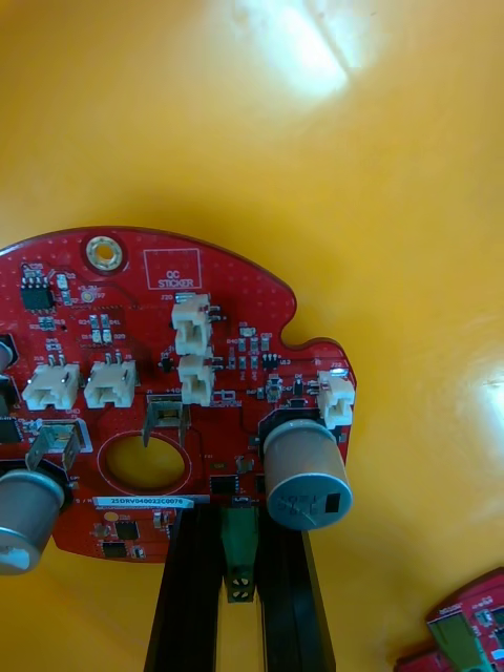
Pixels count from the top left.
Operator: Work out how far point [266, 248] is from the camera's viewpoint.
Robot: The distance from the camera to point [266, 248] is 3.3 in.
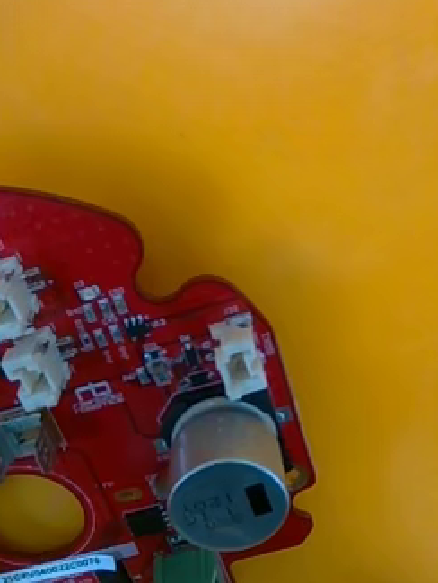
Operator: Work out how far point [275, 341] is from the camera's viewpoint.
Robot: The distance from the camera to point [275, 341] is 4.0 in.
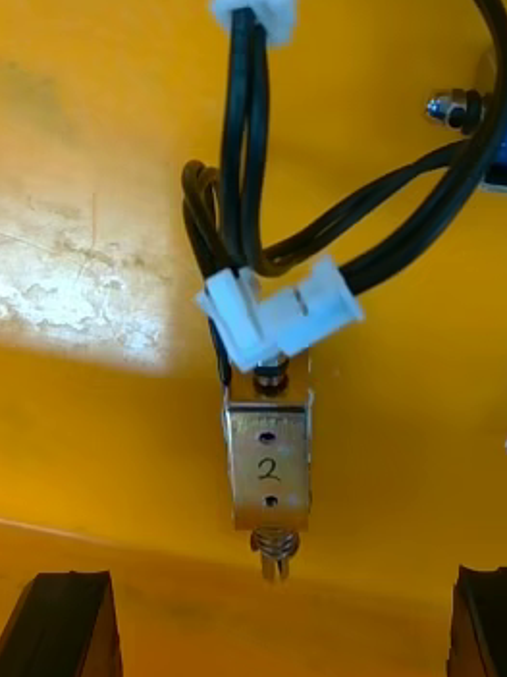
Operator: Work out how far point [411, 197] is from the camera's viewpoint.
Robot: The distance from the camera to point [411, 197] is 4.4 in.
